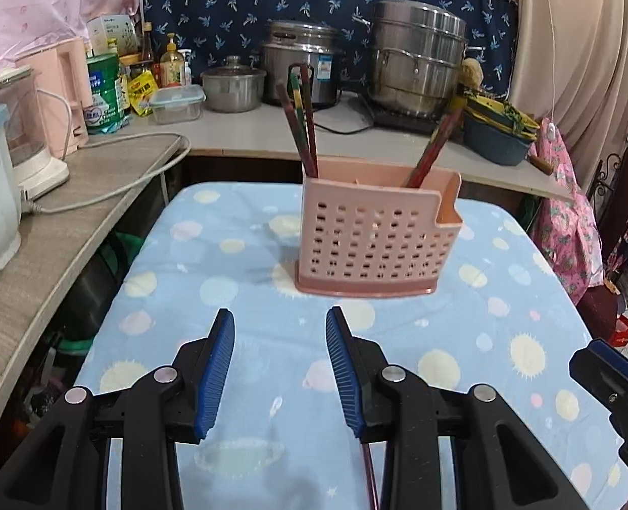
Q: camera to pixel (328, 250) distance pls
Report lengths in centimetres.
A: 32.7
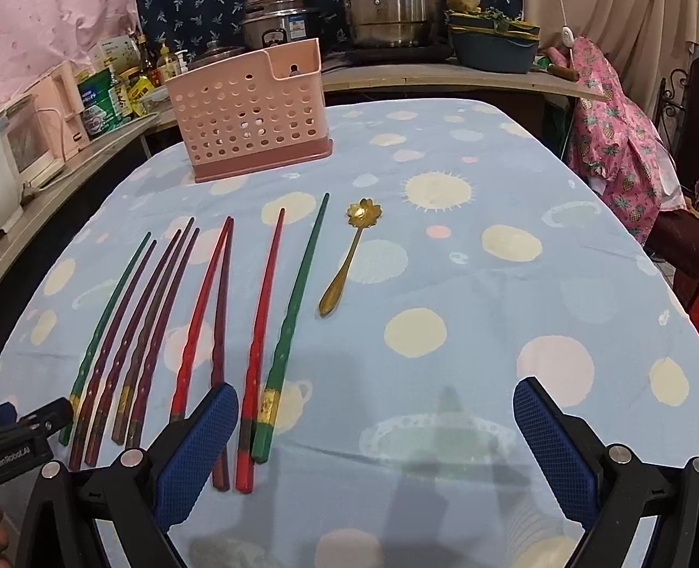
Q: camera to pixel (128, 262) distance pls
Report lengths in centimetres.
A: 29.4
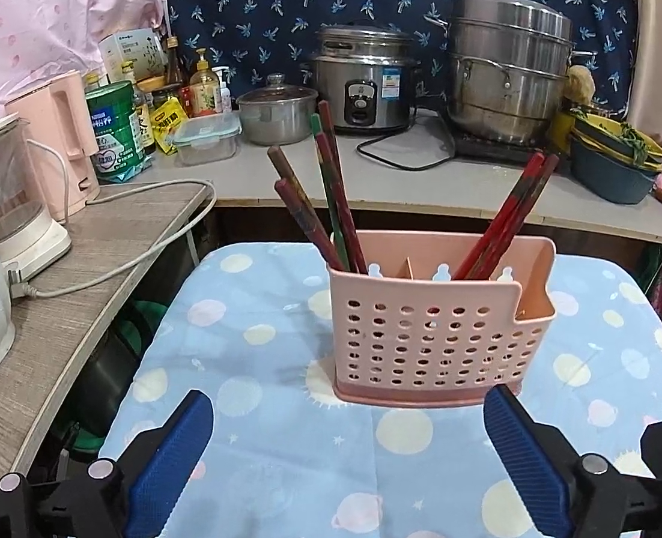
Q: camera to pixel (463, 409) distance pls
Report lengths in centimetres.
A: 30.7
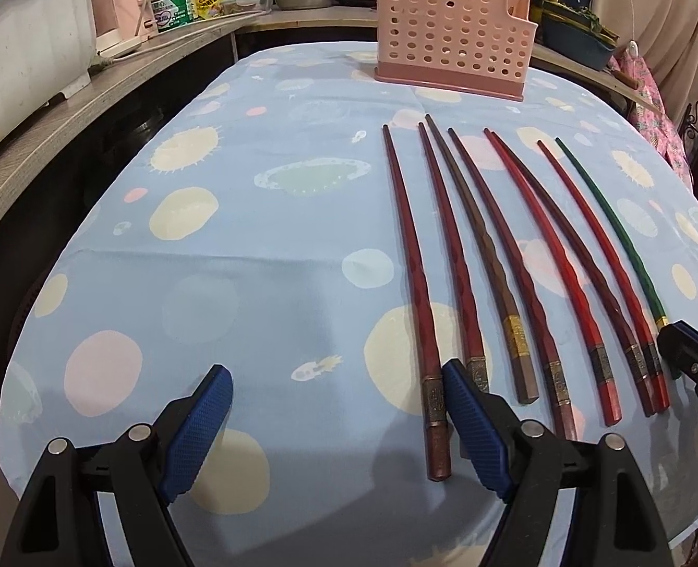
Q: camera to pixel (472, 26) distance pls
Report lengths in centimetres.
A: 23.6
